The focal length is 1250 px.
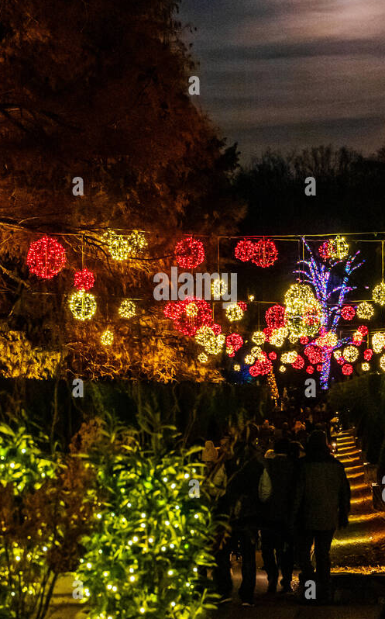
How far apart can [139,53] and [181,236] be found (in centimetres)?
406

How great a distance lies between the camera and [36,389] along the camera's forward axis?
26177mm

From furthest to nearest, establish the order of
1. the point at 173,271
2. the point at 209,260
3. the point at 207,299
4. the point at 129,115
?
1. the point at 209,260
2. the point at 207,299
3. the point at 173,271
4. the point at 129,115

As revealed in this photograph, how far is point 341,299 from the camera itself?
67556 millimetres

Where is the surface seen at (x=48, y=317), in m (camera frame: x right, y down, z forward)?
(-3.19, 0.18, 27.71)

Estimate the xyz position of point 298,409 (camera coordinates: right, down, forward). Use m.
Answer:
(3.97, 3.75, 46.79)

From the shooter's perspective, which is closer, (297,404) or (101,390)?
(101,390)

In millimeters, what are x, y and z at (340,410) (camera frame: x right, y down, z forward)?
(8273, 5653, 69921)

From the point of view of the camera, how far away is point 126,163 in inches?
752

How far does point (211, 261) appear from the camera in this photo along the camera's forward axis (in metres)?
39.1

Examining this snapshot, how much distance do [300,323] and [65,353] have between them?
44.3 feet

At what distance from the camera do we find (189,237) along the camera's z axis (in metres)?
24.0

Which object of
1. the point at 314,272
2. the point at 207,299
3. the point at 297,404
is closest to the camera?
the point at 207,299

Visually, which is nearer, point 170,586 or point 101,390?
point 170,586

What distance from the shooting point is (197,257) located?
2426 centimetres

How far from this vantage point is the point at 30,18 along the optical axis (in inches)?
656

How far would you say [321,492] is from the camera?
14824 mm

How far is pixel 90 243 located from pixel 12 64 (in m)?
3.28

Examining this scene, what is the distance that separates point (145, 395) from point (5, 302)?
372 cm

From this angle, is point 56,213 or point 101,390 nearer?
point 56,213

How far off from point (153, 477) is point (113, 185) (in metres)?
17.2

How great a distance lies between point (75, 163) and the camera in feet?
54.8

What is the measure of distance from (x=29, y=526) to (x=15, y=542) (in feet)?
0.55
